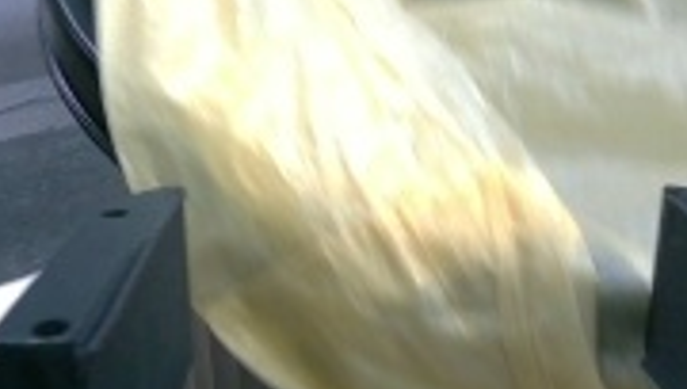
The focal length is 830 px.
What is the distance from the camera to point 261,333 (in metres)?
0.12

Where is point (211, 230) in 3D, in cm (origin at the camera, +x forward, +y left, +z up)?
(12.8, 2.0, -0.6)

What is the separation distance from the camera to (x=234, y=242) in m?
0.12

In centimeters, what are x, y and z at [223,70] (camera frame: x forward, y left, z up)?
(13.9, 2.0, 2.1)

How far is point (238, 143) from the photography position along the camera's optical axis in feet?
0.41

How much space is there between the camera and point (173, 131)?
0.432ft

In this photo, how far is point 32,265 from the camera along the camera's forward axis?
4.447 feet

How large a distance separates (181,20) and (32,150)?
1561 millimetres

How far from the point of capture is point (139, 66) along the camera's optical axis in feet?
0.46

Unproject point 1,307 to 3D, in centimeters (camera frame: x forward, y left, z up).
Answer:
(45.2, 18.5, -6.1)

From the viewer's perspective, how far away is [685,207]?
0.307 feet

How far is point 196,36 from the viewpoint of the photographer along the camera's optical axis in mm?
145

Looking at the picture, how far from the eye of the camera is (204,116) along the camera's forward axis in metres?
0.13
